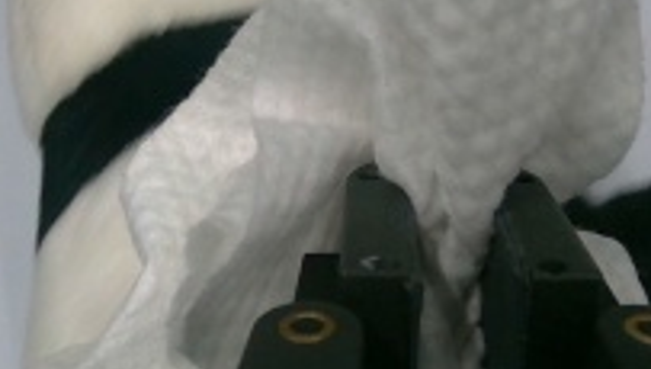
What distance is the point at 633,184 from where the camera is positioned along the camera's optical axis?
25.6 cm

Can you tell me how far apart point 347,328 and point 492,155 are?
0.103ft

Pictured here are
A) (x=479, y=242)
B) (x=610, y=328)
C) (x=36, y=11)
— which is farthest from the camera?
(x=36, y=11)

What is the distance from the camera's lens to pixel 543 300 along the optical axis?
0.073 meters

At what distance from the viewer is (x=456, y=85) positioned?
0.270 feet

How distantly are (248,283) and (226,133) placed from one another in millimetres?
25

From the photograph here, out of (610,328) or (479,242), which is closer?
(610,328)

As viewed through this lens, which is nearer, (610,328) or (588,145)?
(610,328)

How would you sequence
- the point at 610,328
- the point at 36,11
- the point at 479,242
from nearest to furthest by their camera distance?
1. the point at 610,328
2. the point at 479,242
3. the point at 36,11

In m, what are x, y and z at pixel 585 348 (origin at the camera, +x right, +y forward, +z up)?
(0.027, 0.072, -0.017)

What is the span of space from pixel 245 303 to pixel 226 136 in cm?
2.7

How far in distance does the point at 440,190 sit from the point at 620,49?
0.031m

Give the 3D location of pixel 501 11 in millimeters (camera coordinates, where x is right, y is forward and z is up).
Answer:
(20, 79, 20)

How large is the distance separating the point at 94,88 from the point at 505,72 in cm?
11.5

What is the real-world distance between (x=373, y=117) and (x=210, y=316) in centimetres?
3.7

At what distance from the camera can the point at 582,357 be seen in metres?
0.074

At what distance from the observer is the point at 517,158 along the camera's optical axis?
9.0 centimetres

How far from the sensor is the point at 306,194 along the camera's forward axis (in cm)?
10.4

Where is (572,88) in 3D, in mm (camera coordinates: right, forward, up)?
(32, 89, 13)

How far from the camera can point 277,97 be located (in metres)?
0.107

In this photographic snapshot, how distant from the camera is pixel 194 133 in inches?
4.50

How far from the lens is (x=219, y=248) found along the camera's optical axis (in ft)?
0.339

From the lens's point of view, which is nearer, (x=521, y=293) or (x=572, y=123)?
(x=521, y=293)
